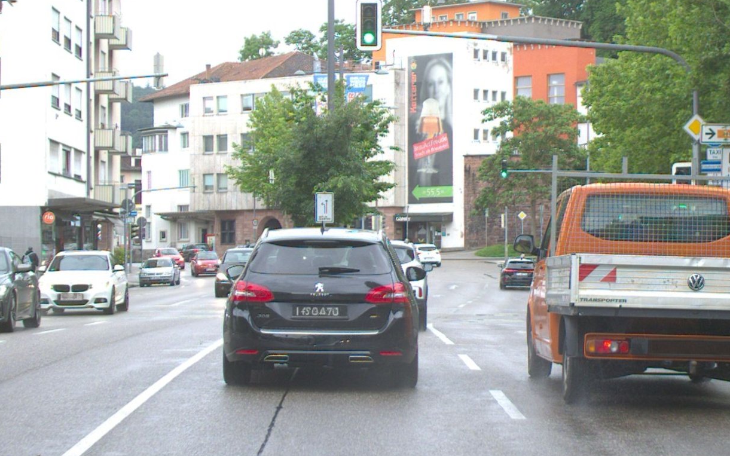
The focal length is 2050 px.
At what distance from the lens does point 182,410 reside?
50.2 feet

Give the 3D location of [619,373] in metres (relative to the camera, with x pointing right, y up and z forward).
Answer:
(2.04, -1.16, 16.38)

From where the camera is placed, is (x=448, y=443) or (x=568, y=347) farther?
(x=568, y=347)

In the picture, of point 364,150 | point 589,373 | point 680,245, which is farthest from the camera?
point 364,150

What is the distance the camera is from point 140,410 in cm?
1538

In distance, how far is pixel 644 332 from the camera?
15.9 metres

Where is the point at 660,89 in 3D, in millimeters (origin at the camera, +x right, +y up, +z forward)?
(9556, 4454, 66156)

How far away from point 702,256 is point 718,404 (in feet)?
5.72

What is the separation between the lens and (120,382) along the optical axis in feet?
58.0

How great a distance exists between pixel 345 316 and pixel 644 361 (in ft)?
8.55

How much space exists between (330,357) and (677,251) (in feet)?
10.5

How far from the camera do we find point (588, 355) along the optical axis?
17897 mm

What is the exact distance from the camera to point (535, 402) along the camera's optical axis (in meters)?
16.5

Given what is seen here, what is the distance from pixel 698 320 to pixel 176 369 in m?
4.91

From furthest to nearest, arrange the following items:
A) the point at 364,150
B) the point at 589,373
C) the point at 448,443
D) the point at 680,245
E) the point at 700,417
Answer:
the point at 364,150 → the point at 680,245 → the point at 589,373 → the point at 700,417 → the point at 448,443

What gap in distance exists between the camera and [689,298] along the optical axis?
51.6ft

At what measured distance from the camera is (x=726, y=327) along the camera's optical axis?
58.7 feet

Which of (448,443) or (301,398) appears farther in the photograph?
(301,398)

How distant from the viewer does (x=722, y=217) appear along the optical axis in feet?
58.9

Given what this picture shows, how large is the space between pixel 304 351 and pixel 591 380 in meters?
2.65

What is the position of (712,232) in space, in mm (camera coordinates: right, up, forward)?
(3050, -35, 17949)

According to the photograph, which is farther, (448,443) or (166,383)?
(166,383)

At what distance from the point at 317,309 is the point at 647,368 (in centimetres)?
284
